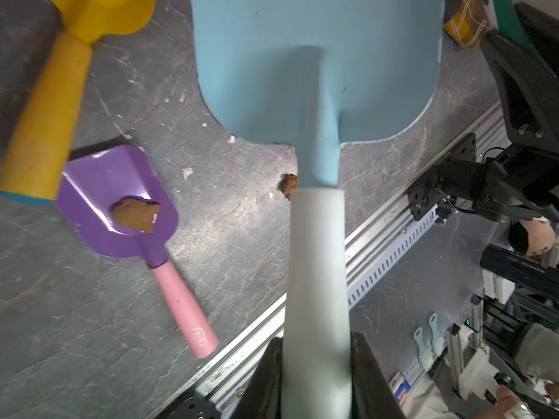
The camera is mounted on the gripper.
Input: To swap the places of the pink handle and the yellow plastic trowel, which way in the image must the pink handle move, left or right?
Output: left
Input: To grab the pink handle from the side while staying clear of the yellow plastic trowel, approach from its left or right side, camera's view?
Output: right
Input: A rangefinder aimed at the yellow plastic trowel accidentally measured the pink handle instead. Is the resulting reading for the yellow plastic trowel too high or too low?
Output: too high
